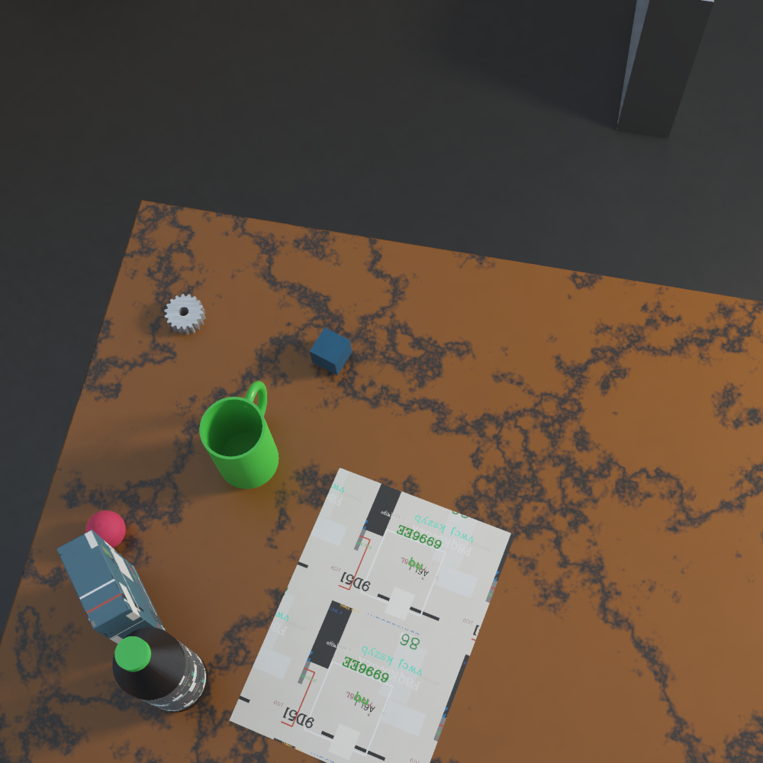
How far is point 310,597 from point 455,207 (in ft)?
4.37

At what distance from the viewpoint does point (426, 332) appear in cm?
136.9

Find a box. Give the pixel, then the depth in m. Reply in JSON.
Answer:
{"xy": [107, 587], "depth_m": 1.099}

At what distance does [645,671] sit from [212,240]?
0.71m

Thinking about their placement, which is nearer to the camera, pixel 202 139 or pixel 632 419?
pixel 632 419

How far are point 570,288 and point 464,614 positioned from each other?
409 millimetres

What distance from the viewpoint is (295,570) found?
1273mm

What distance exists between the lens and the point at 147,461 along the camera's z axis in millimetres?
1326

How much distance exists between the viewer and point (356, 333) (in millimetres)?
1373

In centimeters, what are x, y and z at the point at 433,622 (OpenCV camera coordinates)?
(5.5, 25.8, 124.6)

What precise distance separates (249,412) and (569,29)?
5.409 ft

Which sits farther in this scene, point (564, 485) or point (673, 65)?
point (673, 65)

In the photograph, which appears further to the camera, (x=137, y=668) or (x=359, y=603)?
(x=359, y=603)

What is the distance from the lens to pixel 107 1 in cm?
266.2

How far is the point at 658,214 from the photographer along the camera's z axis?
240.2 cm

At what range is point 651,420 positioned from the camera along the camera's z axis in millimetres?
1317

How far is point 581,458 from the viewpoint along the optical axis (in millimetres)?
1305

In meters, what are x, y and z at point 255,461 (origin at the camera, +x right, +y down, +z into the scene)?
(-0.134, 0.086, 1.237)
